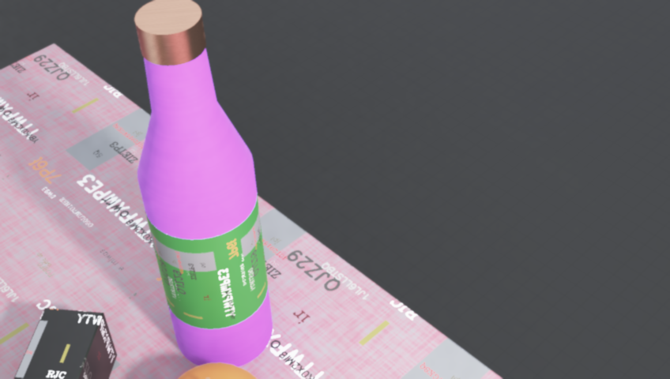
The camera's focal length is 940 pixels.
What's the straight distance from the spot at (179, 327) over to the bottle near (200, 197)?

Roughly 4.5 in

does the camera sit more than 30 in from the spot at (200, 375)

No

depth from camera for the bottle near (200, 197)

Roughly 18.3 in

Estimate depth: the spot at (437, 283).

Roughly 64.1 in

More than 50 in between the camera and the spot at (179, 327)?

No

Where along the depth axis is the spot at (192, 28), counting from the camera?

Roughly 16.4 in

